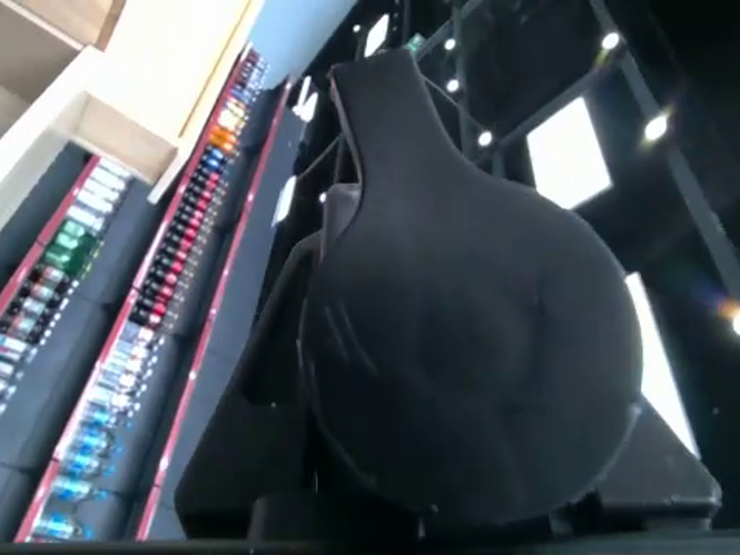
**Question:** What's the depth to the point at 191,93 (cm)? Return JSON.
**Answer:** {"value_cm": 92.9}

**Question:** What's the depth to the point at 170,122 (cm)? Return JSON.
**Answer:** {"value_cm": 89.2}

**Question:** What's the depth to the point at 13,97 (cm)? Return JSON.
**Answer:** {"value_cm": 76.3}

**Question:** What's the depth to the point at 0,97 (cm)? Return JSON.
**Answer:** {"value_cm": 74.7}

